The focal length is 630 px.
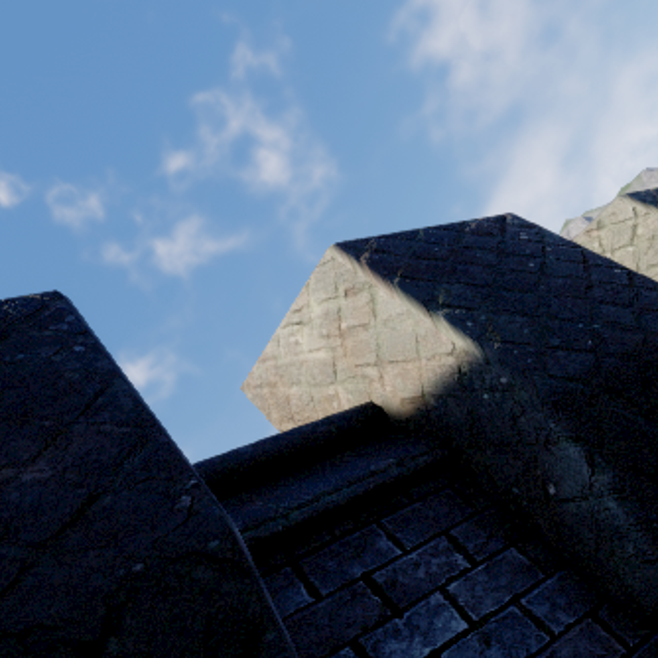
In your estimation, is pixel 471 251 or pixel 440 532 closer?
pixel 440 532

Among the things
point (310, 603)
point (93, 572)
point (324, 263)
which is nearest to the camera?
point (93, 572)

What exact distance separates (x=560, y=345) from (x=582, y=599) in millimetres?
877

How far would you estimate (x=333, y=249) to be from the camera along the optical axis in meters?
2.88

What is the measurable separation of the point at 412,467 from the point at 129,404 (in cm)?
113

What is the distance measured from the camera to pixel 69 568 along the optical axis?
1245mm

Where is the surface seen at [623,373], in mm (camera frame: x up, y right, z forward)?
(-164, 1063, 2427)

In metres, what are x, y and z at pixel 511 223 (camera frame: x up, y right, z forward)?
(0.57, 0.97, 3.52)

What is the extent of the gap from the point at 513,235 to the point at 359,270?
40.9 inches

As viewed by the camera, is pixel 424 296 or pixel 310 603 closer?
pixel 310 603

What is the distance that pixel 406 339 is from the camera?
261cm

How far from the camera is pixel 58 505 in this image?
1368 mm

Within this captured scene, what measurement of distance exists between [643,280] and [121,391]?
2.53 metres

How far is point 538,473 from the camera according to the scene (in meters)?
2.25

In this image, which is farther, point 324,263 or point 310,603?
point 324,263

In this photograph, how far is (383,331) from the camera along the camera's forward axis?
271 centimetres

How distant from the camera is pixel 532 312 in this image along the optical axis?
8.69 feet

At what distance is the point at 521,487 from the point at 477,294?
80cm

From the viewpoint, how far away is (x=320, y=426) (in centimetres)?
262

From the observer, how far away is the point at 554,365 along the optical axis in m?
2.32

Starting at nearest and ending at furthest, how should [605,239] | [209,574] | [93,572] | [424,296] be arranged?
[93,572] → [209,574] → [424,296] → [605,239]

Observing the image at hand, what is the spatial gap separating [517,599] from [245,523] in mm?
900

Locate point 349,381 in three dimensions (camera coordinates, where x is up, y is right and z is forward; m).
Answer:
(-0.24, 0.09, 2.95)
